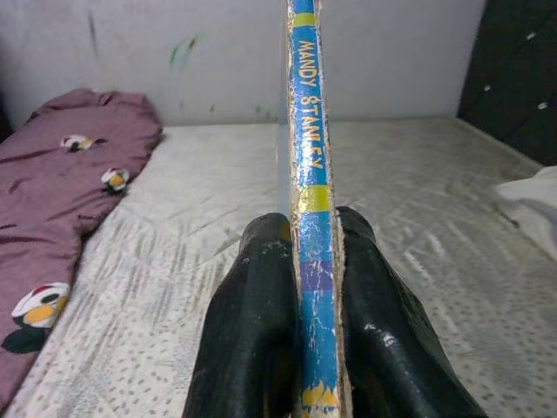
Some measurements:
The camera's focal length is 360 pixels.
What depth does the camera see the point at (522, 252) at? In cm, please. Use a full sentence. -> In camera coordinates, the point at (522, 252) has a depth of 71.9 cm.
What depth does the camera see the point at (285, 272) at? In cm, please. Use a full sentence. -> In camera coordinates, the point at (285, 272) has a depth of 6.8 cm.
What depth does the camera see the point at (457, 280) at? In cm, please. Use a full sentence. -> In camera coordinates, the point at (457, 280) has a depth of 64.4 cm.
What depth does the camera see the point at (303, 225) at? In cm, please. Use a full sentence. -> In camera coordinates, the point at (303, 225) has a depth of 7.5 cm.
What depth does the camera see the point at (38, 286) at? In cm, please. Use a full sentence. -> In camera coordinates, the point at (38, 286) has a depth of 61.4 cm.
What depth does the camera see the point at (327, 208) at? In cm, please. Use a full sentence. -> In camera coordinates, the point at (327, 208) has a depth of 7.7 cm.
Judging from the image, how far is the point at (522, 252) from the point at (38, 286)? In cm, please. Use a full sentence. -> A straight line from the point at (522, 252) to the point at (38, 286) would be 91.9 cm long.
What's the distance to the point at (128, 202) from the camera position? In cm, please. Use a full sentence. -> The camera sees the point at (128, 202) at a depth of 89.6 cm.
